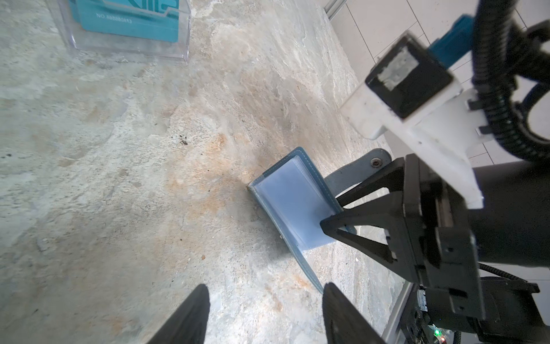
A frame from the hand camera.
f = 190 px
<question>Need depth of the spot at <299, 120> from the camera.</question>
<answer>Around 0.340m</answer>
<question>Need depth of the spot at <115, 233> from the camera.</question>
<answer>Around 0.146m</answer>
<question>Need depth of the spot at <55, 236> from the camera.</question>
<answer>Around 0.127m</answer>
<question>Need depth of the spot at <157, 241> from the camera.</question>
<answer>Around 0.159m</answer>
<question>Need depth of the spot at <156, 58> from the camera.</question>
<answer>Around 0.212m</answer>
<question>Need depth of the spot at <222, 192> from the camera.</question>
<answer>Around 0.206m</answer>
